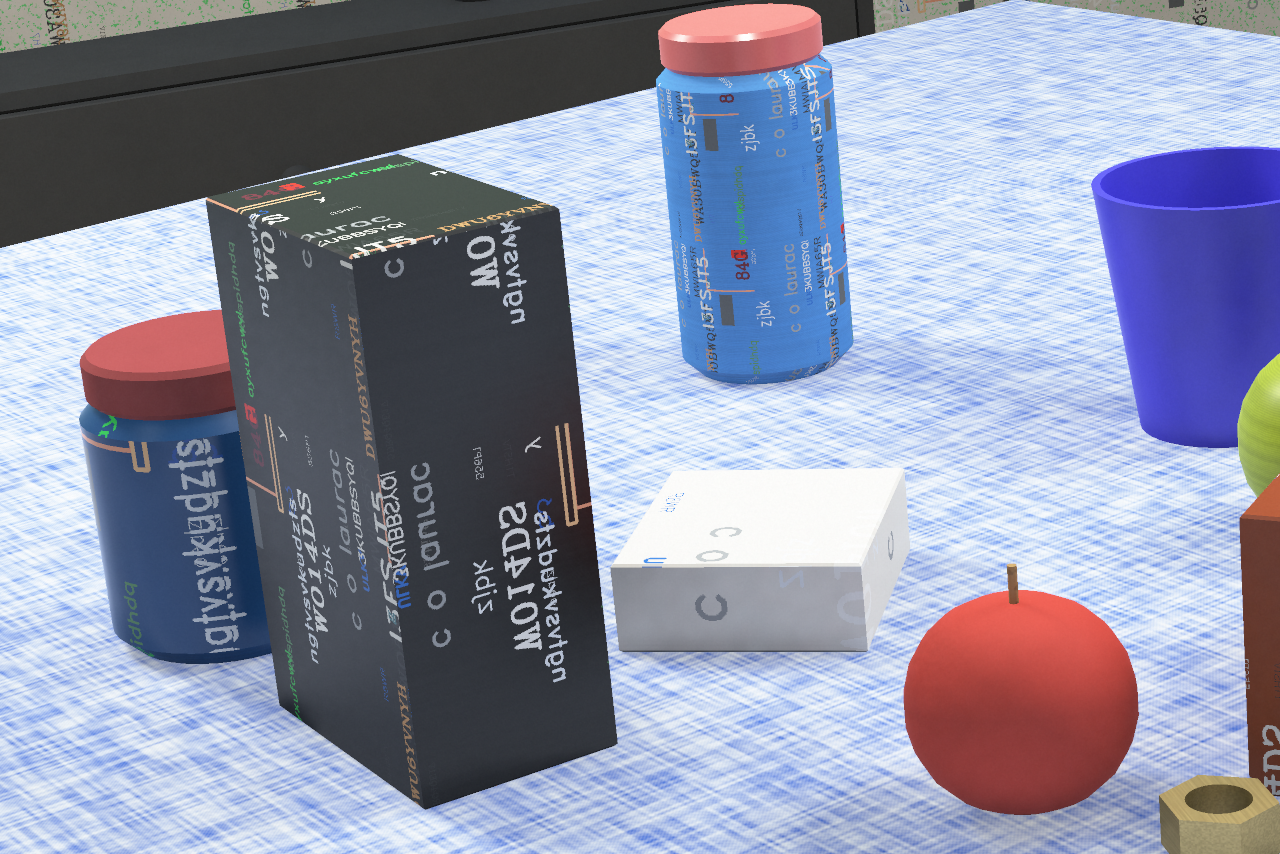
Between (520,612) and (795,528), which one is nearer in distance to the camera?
(520,612)

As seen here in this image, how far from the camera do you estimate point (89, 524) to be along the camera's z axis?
107.3 centimetres

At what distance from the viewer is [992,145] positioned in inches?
57.78

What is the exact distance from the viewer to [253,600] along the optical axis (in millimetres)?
929

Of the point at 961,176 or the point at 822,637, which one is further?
the point at 961,176

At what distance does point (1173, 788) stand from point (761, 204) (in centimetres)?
40.8

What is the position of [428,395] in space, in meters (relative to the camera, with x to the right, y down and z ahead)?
(-0.055, -0.008, 0.796)

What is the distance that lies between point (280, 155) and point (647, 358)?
3.355 ft

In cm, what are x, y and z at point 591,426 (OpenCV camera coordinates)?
(-1.8, 0.0, 112.2)

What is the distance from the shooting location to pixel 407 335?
0.789m

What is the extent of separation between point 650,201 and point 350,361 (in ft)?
2.128

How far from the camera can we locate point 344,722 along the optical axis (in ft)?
2.817

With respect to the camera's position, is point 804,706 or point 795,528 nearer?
point 804,706

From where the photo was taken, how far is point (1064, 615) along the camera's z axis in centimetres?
77.2

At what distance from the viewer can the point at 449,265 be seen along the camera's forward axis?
0.790m

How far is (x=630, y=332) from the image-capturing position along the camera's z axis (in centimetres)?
123.1

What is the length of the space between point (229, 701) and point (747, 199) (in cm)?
31.2

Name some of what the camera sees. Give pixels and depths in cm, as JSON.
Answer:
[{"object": "nut", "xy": [1220, 817], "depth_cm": 74.5}, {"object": "box", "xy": [763, 561], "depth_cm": 89.7}]
